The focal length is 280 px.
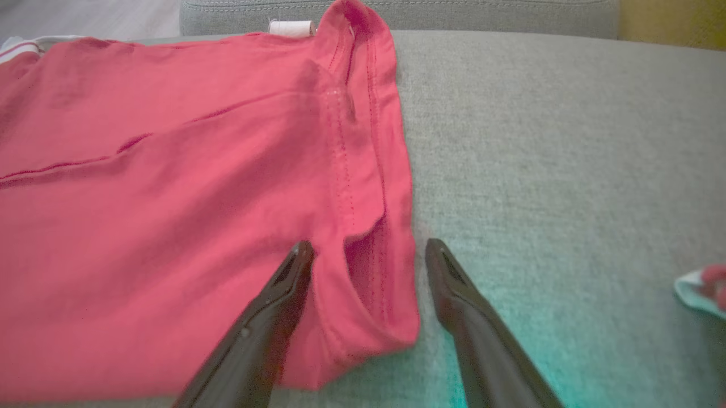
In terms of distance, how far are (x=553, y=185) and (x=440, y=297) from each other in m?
0.072

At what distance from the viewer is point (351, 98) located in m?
0.138

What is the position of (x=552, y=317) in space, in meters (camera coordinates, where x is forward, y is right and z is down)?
(0.088, 0.060, 0.029)

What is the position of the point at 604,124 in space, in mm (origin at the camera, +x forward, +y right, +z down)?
(131, 117, -50)

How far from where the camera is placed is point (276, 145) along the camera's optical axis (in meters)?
0.107

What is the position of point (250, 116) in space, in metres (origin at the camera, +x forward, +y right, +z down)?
(0.111, -0.045, -0.044)

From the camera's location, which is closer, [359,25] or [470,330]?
[470,330]

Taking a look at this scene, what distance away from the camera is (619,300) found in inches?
3.53

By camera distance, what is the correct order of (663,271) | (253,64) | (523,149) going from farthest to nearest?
(253,64), (523,149), (663,271)

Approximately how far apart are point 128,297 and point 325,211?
0.234 feet

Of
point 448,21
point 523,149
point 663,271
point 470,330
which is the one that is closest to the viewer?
point 470,330

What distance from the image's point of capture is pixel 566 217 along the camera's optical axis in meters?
0.105

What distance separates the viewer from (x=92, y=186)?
0.115 m

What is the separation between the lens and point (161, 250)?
9.7cm

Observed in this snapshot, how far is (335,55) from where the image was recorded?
0.156 m

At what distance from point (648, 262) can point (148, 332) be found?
0.554 ft

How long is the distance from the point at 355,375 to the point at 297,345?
0.019 m

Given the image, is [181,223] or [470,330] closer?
[470,330]

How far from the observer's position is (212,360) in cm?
6.3

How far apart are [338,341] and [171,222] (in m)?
0.074

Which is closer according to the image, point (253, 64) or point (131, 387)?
point (131, 387)

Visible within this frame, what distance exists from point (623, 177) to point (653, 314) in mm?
58

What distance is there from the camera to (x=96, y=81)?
0.161m
